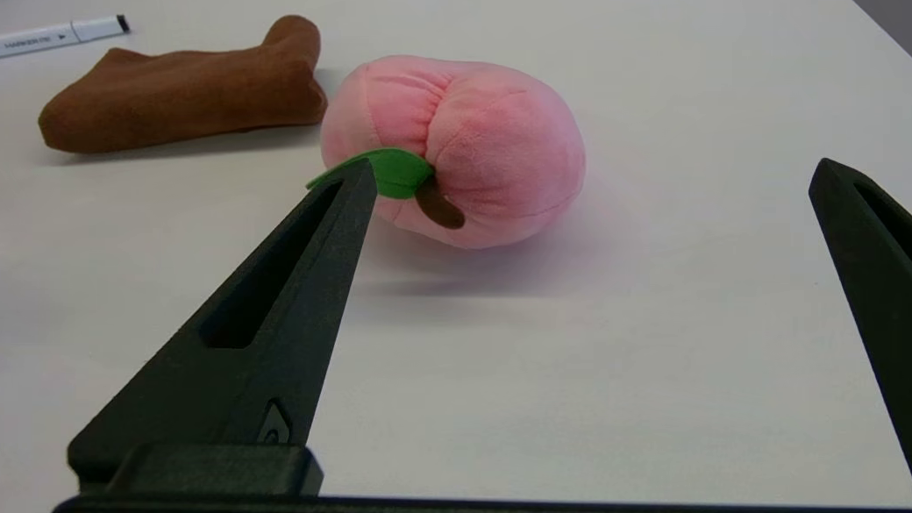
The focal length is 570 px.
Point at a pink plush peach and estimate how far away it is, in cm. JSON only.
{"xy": [465, 112], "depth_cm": 21.5}
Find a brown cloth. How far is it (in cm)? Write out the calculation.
Location: (184, 95)
Endpoints: (46, 104), (314, 67)
Size in pixels = sqrt((314 - 46)^2 + (104 - 67)^2) = 271 px
True size ≈ 14.8 cm
Depth = focal length * true size / size in pixels = 570 * 14.8 / 271 = 31.1 cm
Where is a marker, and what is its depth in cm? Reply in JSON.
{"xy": [32, 40], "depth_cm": 44.2}
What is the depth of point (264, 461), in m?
0.062
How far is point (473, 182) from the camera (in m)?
0.216
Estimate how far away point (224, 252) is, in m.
0.270
